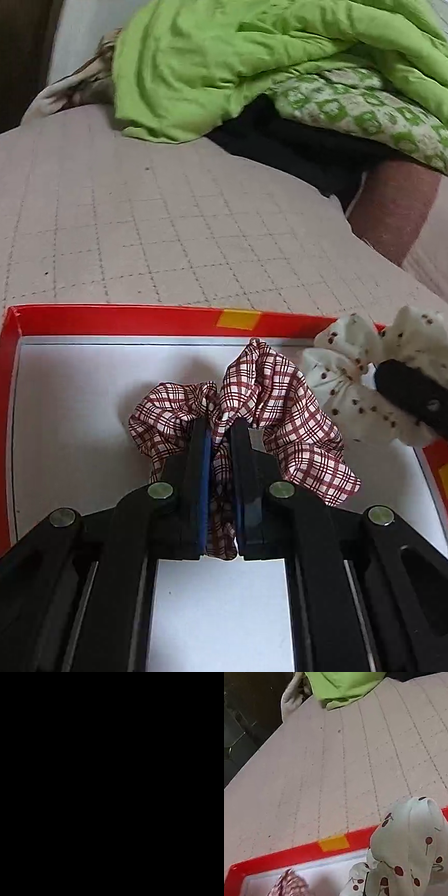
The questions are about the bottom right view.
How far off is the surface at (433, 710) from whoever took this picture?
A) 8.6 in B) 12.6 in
B
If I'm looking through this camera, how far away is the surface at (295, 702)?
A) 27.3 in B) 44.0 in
A
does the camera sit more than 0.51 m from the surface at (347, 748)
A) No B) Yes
A
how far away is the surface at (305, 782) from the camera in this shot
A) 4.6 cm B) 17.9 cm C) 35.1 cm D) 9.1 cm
C
